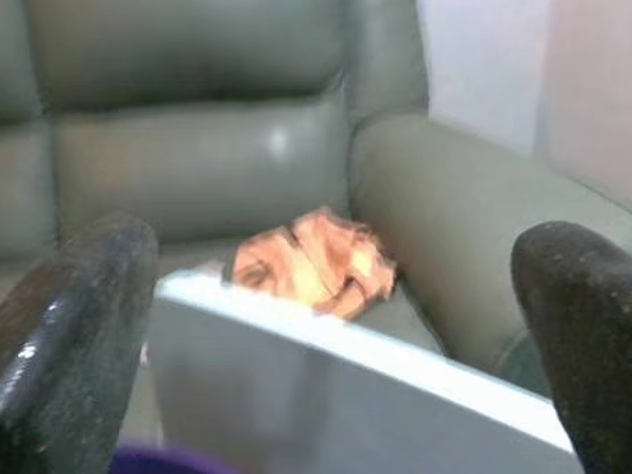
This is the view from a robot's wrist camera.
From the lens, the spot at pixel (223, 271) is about 87 cm away.
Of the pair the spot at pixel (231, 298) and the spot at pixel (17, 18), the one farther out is the spot at pixel (17, 18).
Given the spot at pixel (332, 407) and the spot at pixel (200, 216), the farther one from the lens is the spot at pixel (200, 216).
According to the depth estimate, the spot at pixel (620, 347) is 7 cm from the camera.
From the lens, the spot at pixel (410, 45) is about 102 cm away.
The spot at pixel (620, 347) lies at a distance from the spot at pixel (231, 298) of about 36 cm.
